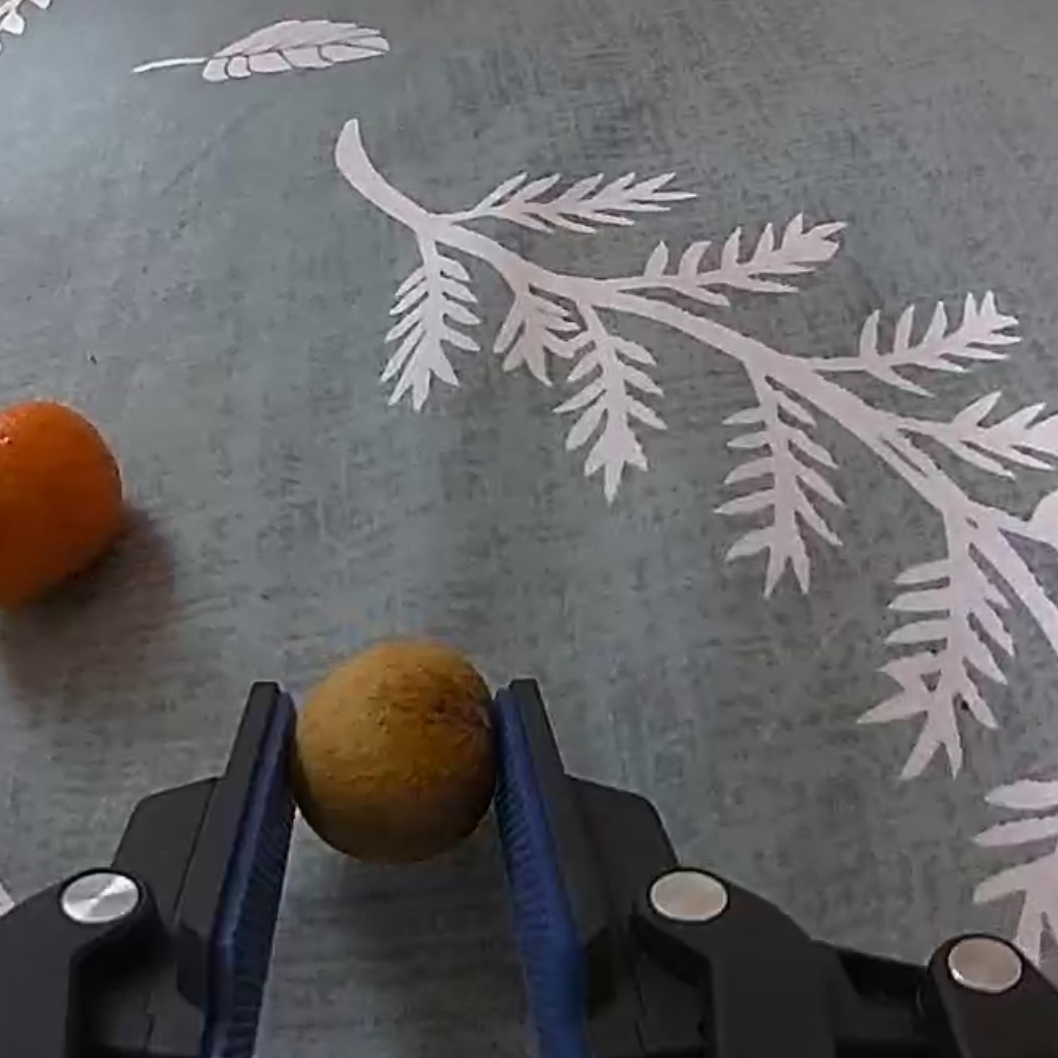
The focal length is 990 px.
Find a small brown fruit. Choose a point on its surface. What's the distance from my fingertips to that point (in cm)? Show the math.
Where the fingertips would meet: at (402, 731), depth ≈ 12.9 cm
Small brown fruit: at (398, 722), depth ≈ 10.9 cm
Ahead = object depth − fingertip depth = 10.9 − 12.9 = -2.0 cm
Right of the fingertips ≈ -0.1 cm
Down from the fingertips ≈ -0.7 cm
Total distance = √(ahead² + right² + down²) = √((-2.0)² + (-0.1)² + (-0.7)²) = 2.1 cm
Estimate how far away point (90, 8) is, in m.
0.415
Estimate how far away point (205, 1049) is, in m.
0.065
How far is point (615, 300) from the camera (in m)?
0.187
